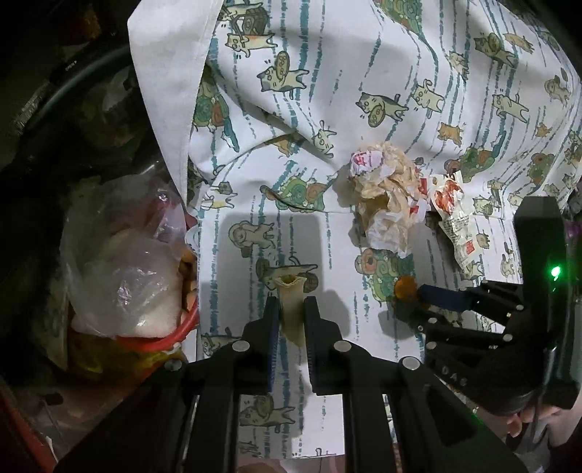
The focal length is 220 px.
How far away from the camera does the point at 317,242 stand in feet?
0.70

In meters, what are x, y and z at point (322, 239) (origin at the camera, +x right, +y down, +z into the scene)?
(0.031, -0.005, 0.215)

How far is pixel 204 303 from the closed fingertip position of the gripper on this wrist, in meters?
0.09

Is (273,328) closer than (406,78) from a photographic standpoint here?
Yes

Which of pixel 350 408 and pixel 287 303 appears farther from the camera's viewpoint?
pixel 287 303

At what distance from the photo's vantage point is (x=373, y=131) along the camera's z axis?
0.656ft

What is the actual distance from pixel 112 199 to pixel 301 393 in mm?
309

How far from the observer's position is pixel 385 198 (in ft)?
0.54

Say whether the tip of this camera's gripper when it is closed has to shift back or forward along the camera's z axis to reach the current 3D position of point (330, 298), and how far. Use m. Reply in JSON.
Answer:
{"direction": "forward", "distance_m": 0.067}

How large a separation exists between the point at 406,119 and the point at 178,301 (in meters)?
0.36

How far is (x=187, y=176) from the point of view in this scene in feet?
0.67

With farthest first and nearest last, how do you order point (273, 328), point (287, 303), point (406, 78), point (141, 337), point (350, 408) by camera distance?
point (141, 337)
point (406, 78)
point (287, 303)
point (273, 328)
point (350, 408)

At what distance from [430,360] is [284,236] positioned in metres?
0.16

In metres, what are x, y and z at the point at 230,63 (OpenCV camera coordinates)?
(-0.045, -0.136, 0.123)

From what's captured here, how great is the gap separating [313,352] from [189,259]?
25.2cm

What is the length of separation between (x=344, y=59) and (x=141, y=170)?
10.96 inches

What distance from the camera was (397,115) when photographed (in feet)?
0.59

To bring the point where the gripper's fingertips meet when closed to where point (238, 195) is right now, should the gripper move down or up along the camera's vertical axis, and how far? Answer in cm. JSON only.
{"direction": "up", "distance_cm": 8.1}

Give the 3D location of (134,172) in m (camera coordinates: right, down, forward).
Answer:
(-0.209, -0.098, 0.235)

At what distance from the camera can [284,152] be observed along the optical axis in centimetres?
20.1

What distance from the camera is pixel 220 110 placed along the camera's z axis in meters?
0.16

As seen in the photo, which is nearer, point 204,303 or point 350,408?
point 350,408

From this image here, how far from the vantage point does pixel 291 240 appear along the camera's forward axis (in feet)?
0.70

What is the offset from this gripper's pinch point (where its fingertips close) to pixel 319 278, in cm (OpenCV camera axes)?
(2.6, -0.4, 7.3)

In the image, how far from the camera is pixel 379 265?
0.21 m

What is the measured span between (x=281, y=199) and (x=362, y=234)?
8.9 cm

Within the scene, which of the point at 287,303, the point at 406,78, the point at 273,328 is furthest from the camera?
the point at 406,78
